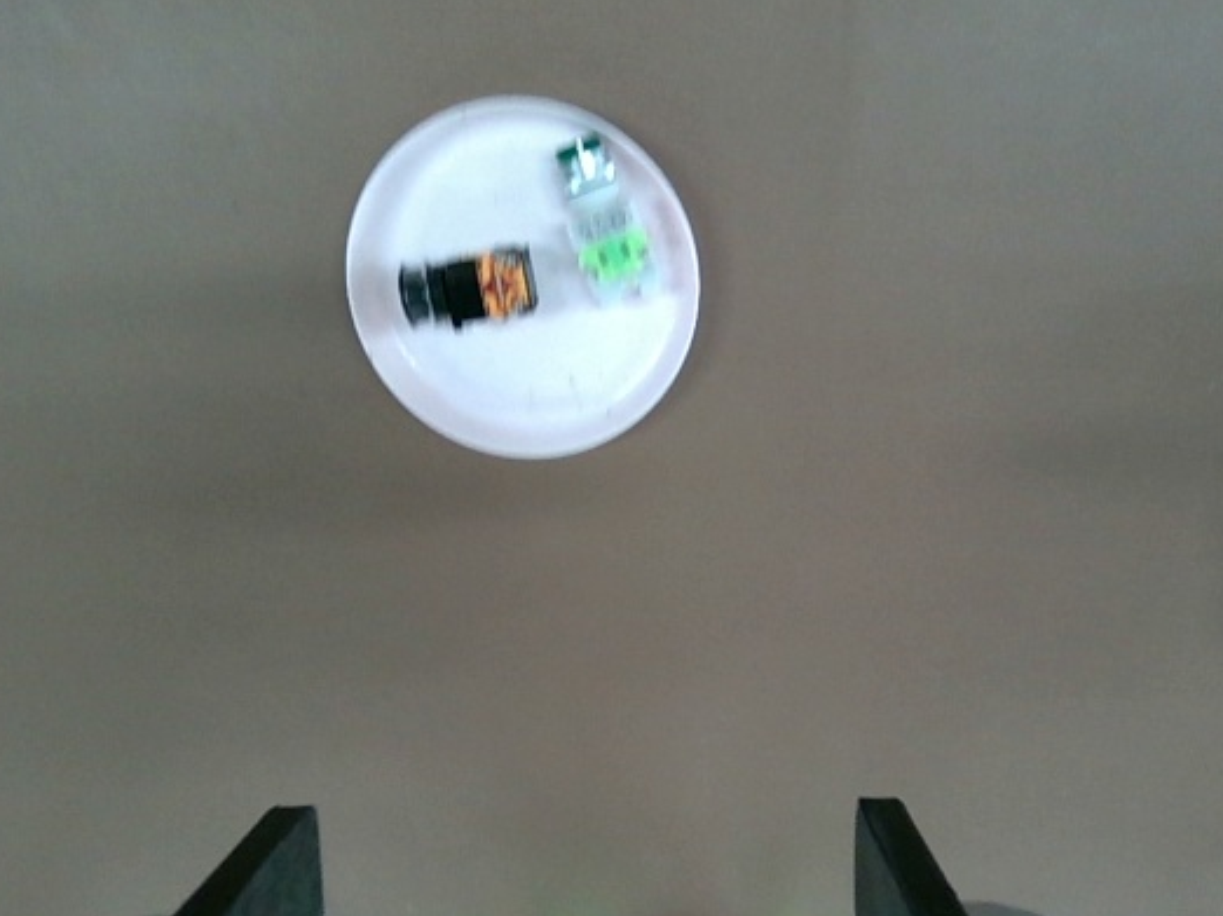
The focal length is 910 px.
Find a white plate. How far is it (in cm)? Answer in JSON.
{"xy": [554, 380], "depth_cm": 50.8}
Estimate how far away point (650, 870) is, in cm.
63.6
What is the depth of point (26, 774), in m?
0.62
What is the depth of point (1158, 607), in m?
0.55
